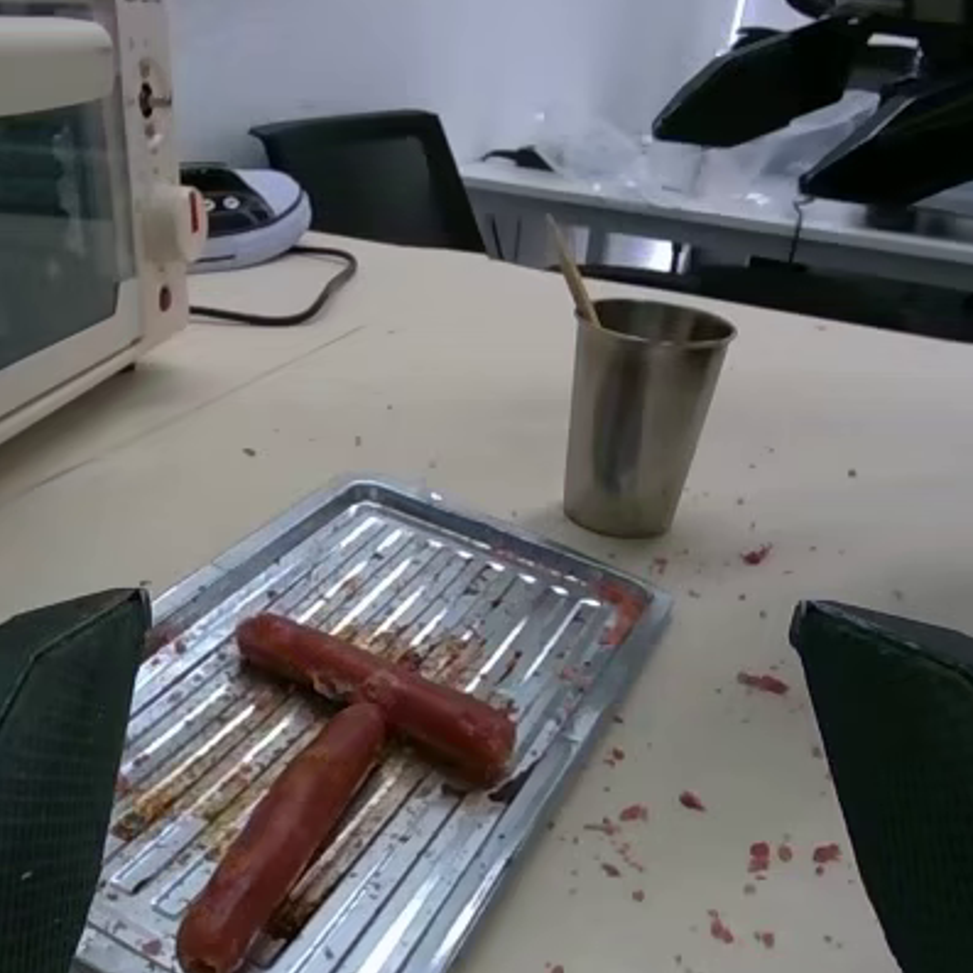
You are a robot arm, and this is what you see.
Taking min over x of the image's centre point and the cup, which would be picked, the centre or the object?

the centre

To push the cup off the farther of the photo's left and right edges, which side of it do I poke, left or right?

right

